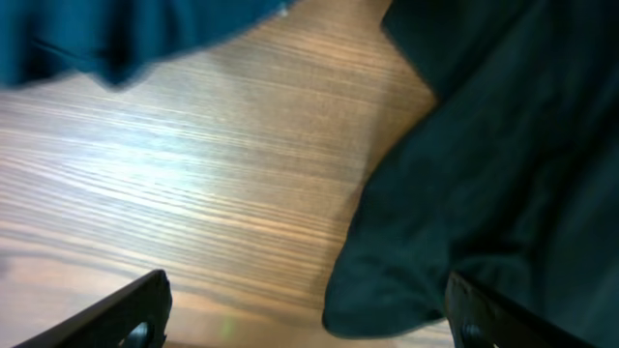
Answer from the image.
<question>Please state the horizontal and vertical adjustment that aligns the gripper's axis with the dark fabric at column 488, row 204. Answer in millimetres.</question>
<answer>Right by 148 millimetres and down by 63 millimetres.</answer>
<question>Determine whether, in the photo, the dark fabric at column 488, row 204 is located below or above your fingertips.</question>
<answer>Above.</answer>
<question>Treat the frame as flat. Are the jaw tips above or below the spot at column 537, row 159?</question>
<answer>Below.</answer>
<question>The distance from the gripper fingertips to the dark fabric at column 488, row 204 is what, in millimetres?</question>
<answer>Approximately 221 millimetres.</answer>
